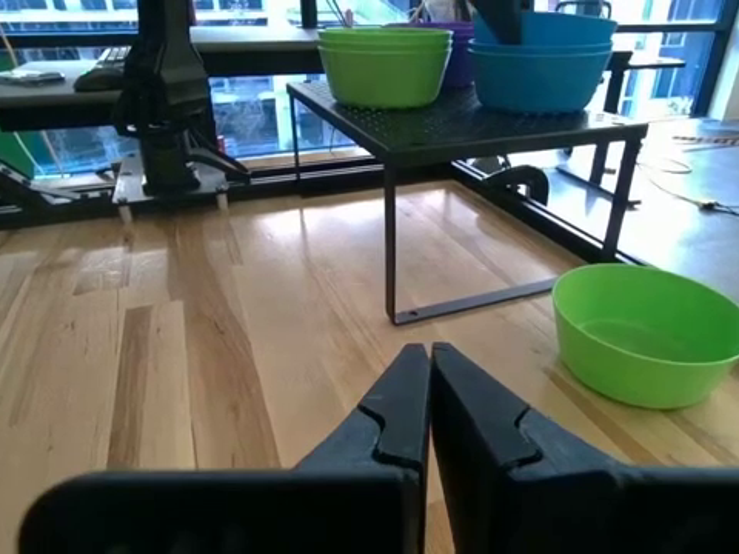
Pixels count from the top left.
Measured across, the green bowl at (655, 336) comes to 10.9 centimetres.
